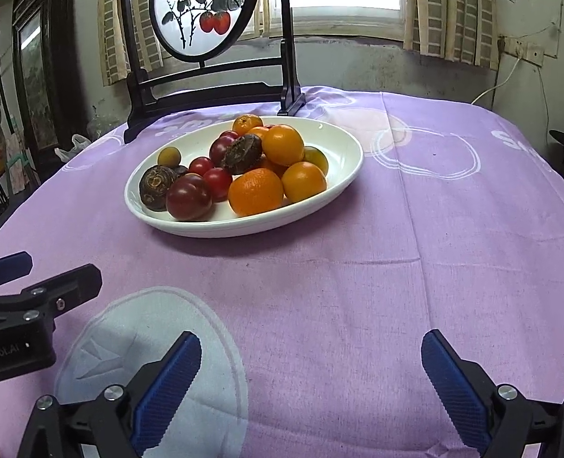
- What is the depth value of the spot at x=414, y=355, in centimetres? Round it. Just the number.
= 14
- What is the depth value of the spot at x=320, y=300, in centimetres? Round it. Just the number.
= 18
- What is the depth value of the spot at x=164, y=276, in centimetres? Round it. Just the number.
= 21
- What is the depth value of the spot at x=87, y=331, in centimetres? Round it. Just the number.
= 18
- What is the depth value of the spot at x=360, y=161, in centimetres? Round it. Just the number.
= 25
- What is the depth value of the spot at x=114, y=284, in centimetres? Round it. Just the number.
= 21
